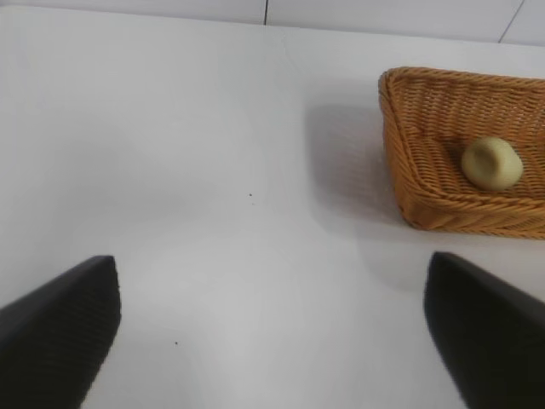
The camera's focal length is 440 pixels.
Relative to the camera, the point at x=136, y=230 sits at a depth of 42.5 centimeters.
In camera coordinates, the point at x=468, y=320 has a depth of 10.2 centimeters.
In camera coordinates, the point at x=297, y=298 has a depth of 40.0 centimeters.
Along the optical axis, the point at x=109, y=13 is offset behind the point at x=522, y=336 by 56.7 centimeters.
